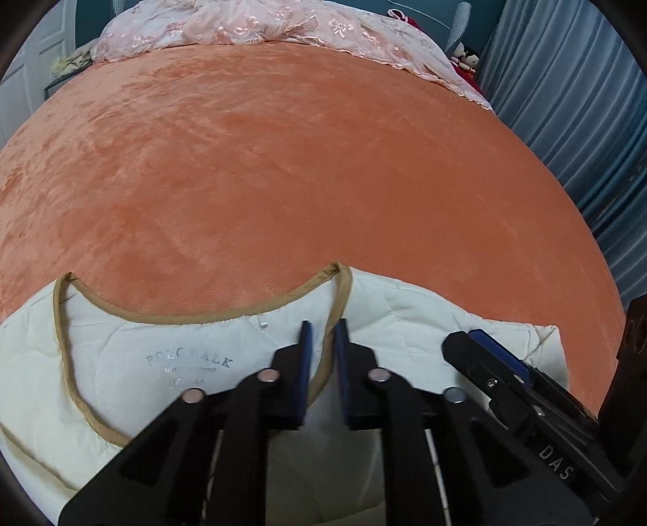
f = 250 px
In the real scene, the surface at x=356, y=88 and the surface at x=326, y=95 are separated by 10 cm, point to point.
Looking through the camera, the surface at x=435, y=168 is about 26 cm away.
Of the surface at x=205, y=275 and the surface at x=326, y=95, the one with the larger depth is the surface at x=326, y=95.
